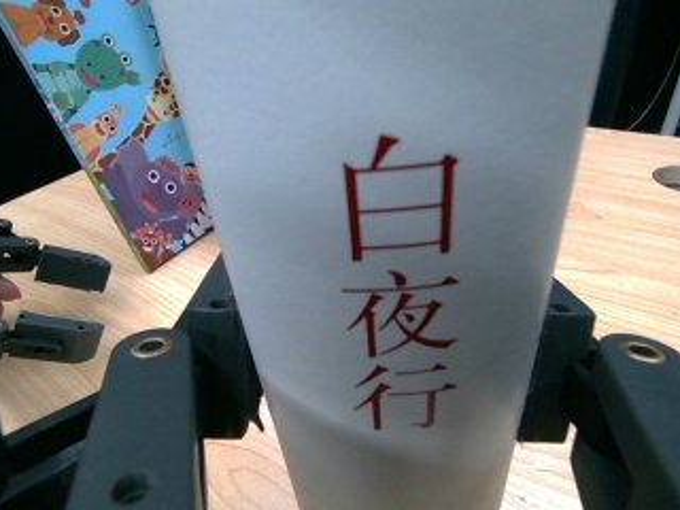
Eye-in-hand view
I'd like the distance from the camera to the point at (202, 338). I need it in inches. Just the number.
3.2
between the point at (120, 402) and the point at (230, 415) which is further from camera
point at (230, 415)
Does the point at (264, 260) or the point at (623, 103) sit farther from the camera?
point at (623, 103)
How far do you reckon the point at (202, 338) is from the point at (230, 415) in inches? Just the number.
0.6
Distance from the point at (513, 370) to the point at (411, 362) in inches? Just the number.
0.7
